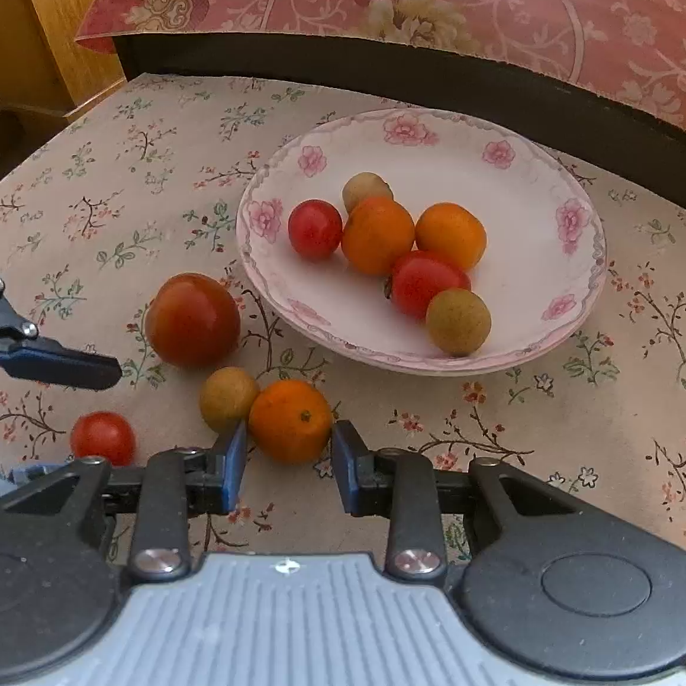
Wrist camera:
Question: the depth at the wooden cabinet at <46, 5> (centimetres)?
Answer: About 54.8 cm

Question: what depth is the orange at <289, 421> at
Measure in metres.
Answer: About 0.160 m

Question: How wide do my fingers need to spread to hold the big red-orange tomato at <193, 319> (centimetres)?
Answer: About 4.3 cm

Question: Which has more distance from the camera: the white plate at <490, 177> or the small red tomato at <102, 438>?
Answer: The white plate

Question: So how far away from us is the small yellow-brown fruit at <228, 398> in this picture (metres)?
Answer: About 0.174 m

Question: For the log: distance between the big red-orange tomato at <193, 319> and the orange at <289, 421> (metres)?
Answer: About 0.060 m

